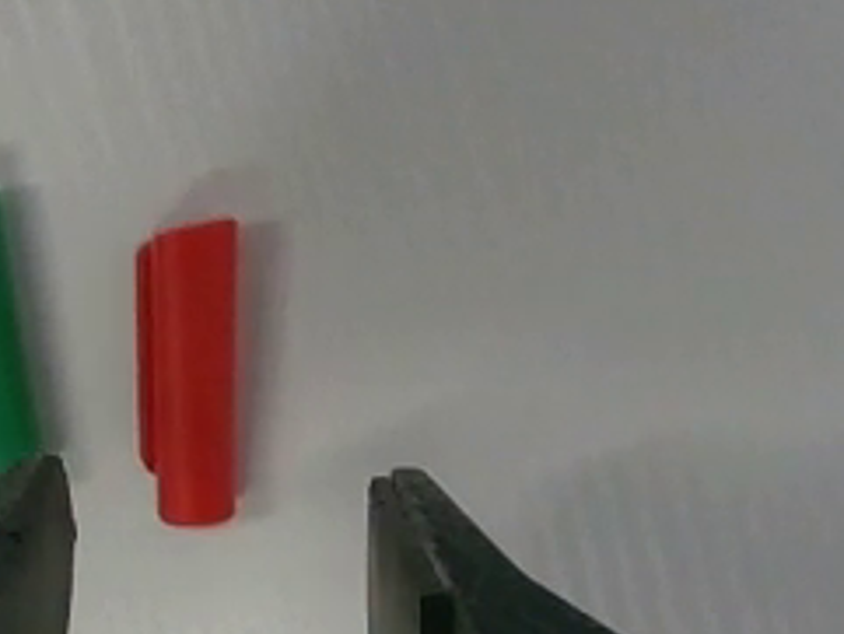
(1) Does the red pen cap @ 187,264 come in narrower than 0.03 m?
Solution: Yes
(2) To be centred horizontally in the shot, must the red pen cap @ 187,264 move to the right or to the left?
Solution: Right
